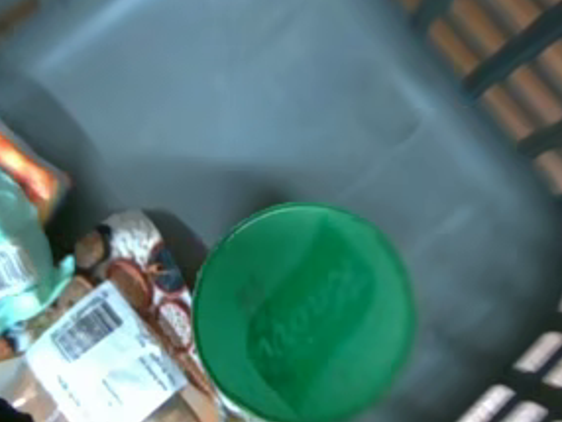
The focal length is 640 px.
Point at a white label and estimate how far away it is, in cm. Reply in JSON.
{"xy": [103, 368], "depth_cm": 22.3}
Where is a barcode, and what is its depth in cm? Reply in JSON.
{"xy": [99, 320], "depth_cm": 22.9}
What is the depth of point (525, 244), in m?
0.28
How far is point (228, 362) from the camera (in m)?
0.18
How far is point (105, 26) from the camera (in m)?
0.26
